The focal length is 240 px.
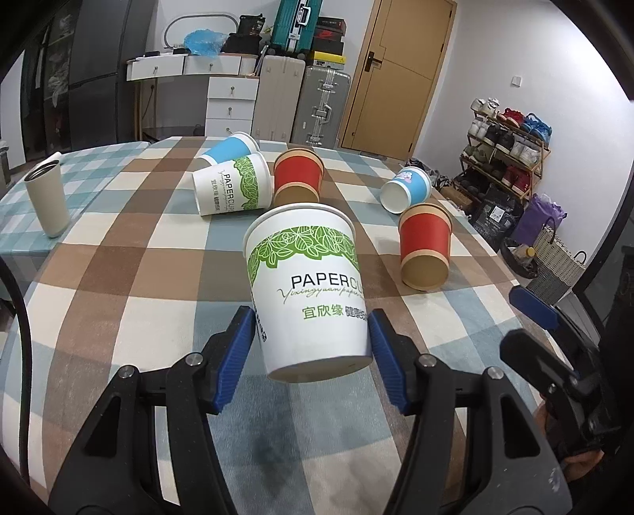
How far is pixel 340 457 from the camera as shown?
0.420 feet

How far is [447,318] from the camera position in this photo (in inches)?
9.92

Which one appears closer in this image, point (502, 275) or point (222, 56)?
point (502, 275)

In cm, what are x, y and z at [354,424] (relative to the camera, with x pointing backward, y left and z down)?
(-15.0, -3.1, 12.6)

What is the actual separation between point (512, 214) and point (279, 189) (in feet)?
6.470

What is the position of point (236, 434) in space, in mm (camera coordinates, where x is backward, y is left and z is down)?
(-127, 51, 121)

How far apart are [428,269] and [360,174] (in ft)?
1.134

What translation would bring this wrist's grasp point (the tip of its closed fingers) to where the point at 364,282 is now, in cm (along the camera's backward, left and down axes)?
(-13.9, -5.9, -0.6)

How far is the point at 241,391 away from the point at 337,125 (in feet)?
6.641

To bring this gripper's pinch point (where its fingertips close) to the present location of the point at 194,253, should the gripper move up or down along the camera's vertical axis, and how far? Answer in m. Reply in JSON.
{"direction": "up", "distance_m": 0.038}

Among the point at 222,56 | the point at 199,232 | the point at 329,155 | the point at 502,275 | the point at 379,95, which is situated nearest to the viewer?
the point at 199,232

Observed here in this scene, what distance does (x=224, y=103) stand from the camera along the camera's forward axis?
4.505 ft

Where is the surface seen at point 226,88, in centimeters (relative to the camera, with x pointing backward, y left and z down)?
(-129.5, 58.1, -114.0)

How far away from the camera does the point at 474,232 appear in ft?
1.522

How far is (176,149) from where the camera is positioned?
462 millimetres

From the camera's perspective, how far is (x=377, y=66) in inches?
75.65

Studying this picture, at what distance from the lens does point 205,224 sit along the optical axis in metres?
0.286

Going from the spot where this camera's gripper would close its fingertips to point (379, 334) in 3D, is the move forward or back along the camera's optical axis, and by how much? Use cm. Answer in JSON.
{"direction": "back", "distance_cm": 3.1}

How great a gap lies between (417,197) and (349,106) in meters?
2.342

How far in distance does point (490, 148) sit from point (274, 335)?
250.2 cm

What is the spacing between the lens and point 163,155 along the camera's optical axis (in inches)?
16.71

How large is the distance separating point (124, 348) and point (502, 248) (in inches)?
57.34

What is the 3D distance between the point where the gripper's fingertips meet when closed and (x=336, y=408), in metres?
0.087

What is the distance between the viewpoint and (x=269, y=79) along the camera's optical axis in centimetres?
137.9

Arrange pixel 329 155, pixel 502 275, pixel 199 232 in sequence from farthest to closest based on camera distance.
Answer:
pixel 329 155 > pixel 502 275 > pixel 199 232

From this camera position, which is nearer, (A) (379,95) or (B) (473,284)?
(B) (473,284)

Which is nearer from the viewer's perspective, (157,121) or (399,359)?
(399,359)
